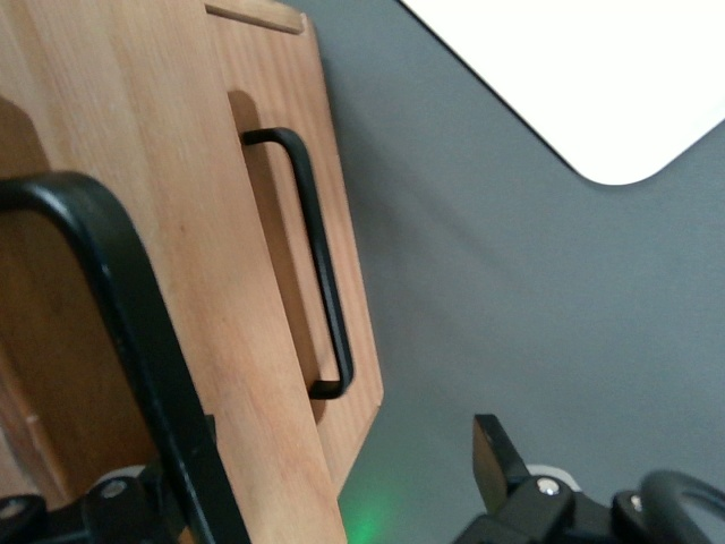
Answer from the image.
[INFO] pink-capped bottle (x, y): no pink-capped bottle in this image
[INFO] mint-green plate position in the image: mint-green plate not found
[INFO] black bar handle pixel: (124, 329)
